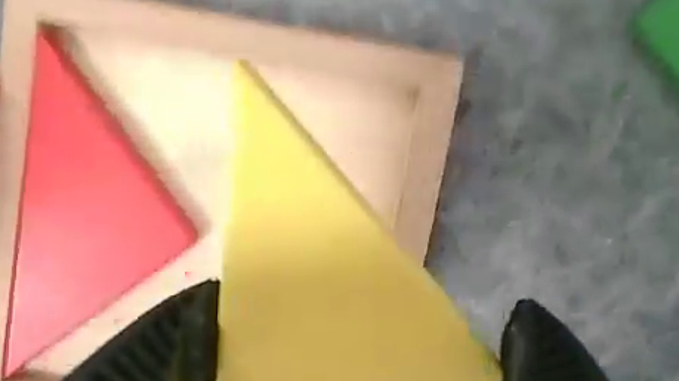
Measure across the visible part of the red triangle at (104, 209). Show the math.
Actual span ≈ 4.9 cm
Edge pixels: (21, 201), (190, 218)
Span in pixels = √((190 - 21)² + (218 - 201)²) = 170 px
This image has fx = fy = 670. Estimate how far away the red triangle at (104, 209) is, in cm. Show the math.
Depth = focal length · actual span / span in pixels = 670 · 4.9 / 170 = 19.3 cm
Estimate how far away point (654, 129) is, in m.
0.191
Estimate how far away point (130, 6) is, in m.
0.181
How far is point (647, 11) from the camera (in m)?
0.177
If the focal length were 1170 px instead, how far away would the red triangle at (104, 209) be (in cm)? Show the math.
Depth = focal length · actual span / span in pixels = 1170 · 4.9 / 170 = 33.7 cm
